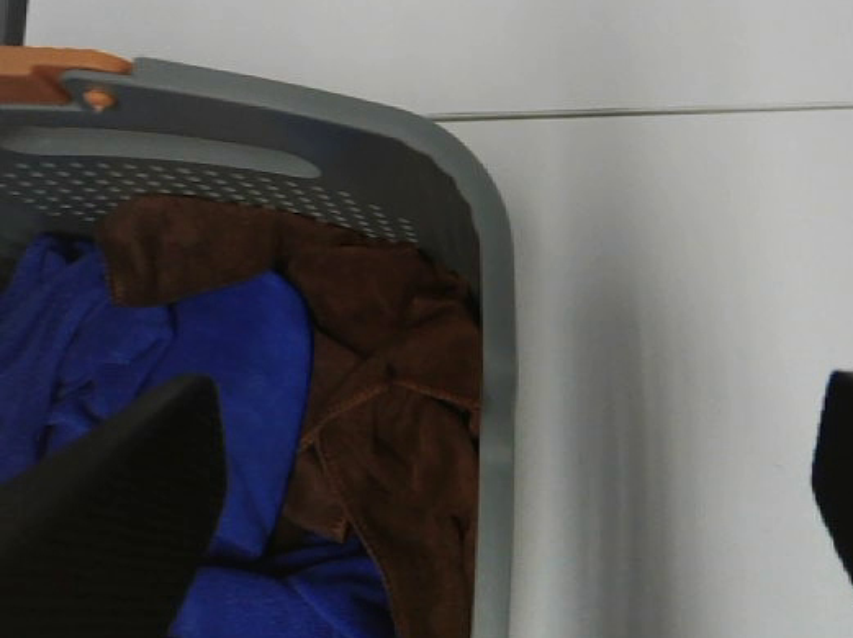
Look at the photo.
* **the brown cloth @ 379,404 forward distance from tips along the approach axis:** 20.6 cm
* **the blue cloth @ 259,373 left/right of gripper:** left
